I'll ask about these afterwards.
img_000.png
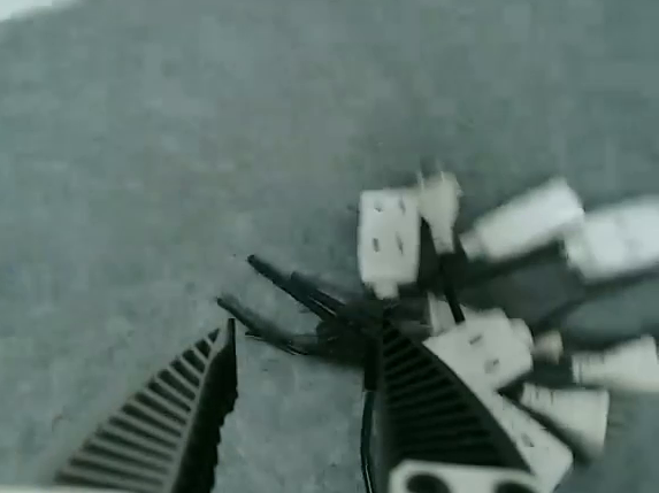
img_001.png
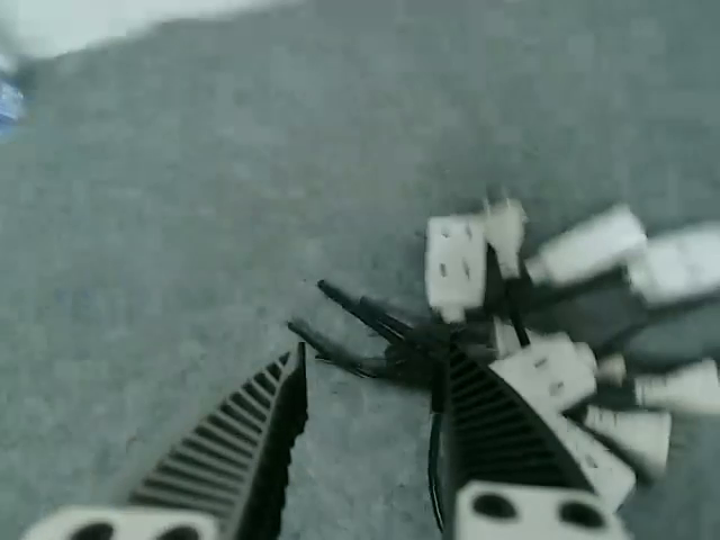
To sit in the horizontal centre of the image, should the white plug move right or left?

left

